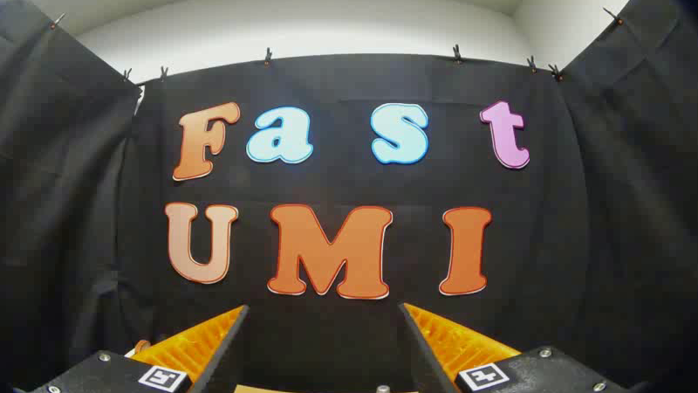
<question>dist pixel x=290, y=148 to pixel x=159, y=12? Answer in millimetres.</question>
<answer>2187 millimetres</answer>
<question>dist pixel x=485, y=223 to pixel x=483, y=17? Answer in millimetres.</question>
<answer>1857 millimetres</answer>
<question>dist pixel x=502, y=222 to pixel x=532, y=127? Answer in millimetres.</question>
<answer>425 millimetres</answer>
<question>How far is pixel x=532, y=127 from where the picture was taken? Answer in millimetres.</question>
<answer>862 millimetres</answer>
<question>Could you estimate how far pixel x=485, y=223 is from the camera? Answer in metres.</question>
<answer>0.802 metres</answer>
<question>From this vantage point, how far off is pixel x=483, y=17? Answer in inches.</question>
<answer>60.2 inches</answer>
